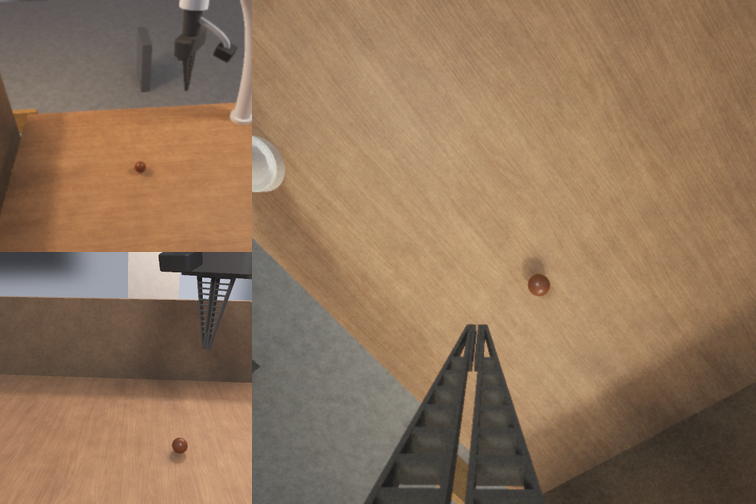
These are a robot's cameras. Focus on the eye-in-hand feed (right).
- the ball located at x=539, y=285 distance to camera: 0.45 meters
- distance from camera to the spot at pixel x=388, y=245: 0.46 meters
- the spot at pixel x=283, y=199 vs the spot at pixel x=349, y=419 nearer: the spot at pixel x=283, y=199
